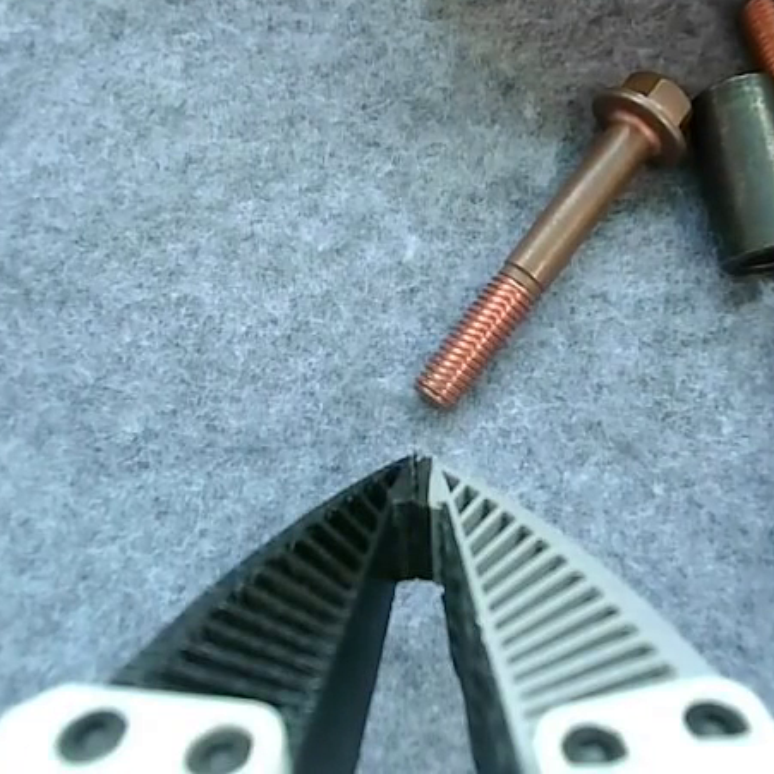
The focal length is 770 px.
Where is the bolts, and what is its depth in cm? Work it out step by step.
Position in the image: (548, 249)
Edge pixels: (432, 355), (676, 85)
Span in pixels = √((676 − 432)² + (355 − 85)²) = 364 px
Physical span ≈ 6.7 cm
Depth = focal length × physical span / span in pixels = 770 × 6.7 / 364 = 14.2 cm
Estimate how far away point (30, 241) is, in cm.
15.1
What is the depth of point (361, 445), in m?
0.14
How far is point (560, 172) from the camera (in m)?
0.15
